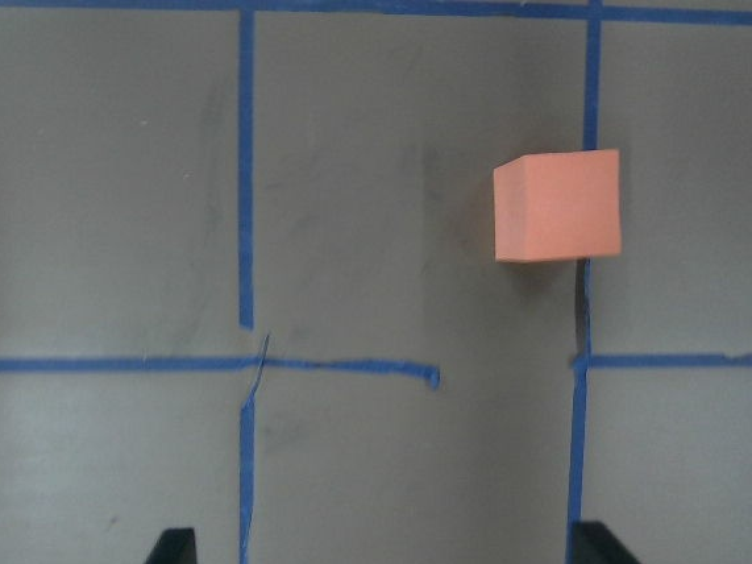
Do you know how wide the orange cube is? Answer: 3.0in
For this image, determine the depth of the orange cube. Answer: 14.3in
